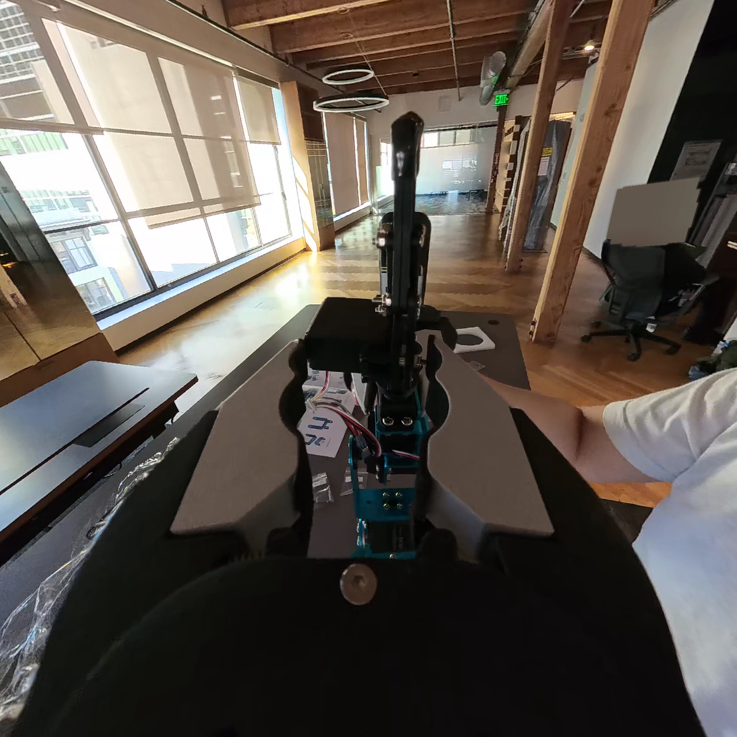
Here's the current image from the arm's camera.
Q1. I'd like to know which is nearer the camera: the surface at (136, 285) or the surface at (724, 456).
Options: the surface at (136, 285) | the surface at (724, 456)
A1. the surface at (724, 456)

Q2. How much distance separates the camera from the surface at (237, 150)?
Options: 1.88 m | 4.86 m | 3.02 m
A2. 4.86 m

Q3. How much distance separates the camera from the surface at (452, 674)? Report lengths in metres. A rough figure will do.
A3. 0.04 m

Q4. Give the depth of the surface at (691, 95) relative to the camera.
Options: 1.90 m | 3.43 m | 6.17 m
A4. 3.43 m

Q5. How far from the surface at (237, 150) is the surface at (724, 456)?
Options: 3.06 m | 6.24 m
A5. 6.24 m

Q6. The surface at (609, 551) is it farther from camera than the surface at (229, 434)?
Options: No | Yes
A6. No

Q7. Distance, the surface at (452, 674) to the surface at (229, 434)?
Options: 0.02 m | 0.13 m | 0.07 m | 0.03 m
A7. 0.07 m

